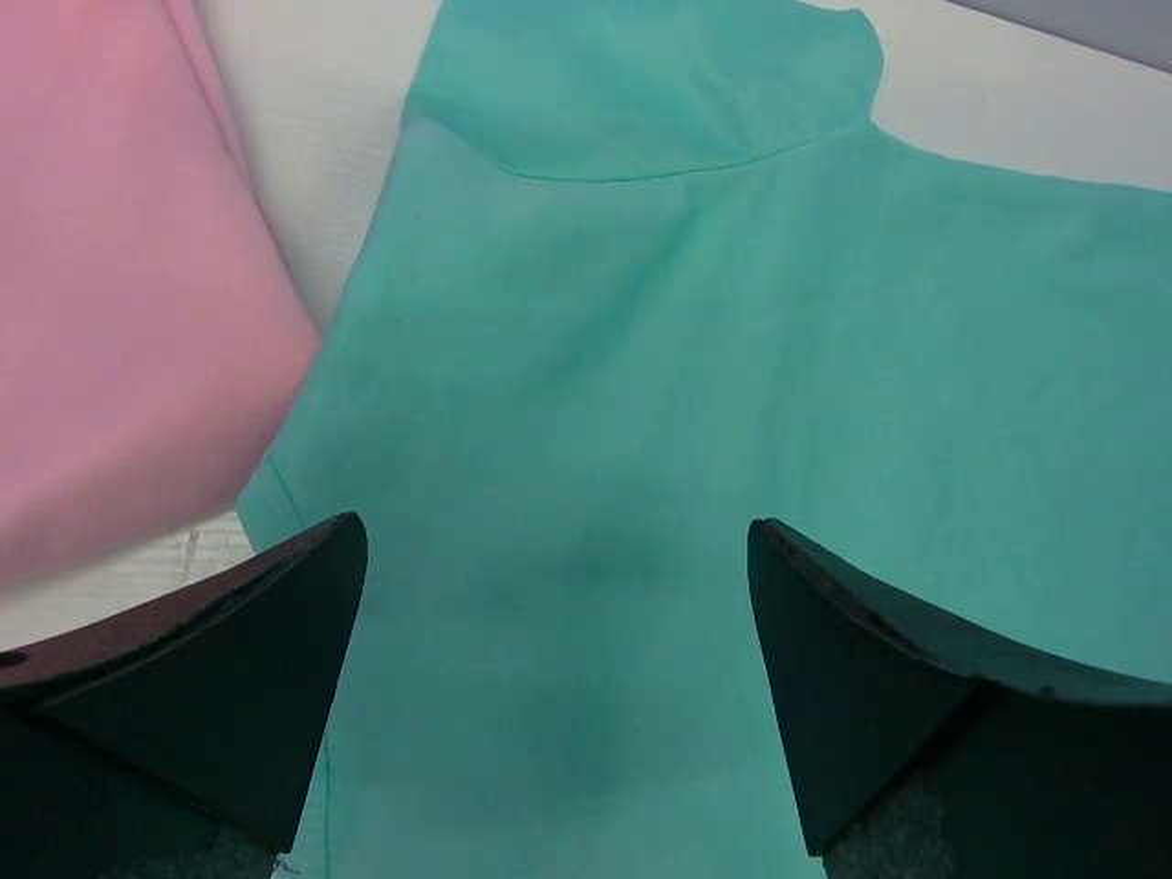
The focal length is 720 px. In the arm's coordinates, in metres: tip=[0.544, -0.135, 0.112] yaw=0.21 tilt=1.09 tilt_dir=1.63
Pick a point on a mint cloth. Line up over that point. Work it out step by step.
Mint cloth: pixel (661, 306)
Going straight down, the gripper lands at: (492, 547)
Error right in the image ≈ 0.057 m
Error up in the image ≈ 0.087 m
Image right, in the arm's axes = (cos(yaw), sin(yaw)) = (cos(0.21), sin(0.21)) = (0.978, 0.208)
Image up, in the arm's axes = (-sin(yaw), cos(yaw)) = (-0.208, 0.978)
Move = error right · image right + error up · image up = 0.057 · (0.978, 0.208) + 0.087 · (-0.208, 0.978) = (0.038, 0.097) m
New position = tip + move = (0.544, -0.135) + (0.038, 0.097) = (0.582, -0.038) m
Length of the move = √(0.038² + 0.097²) = 0.104 m
Lined up already (within 0.02 m)? 0.104 ≥ 0.02, so no
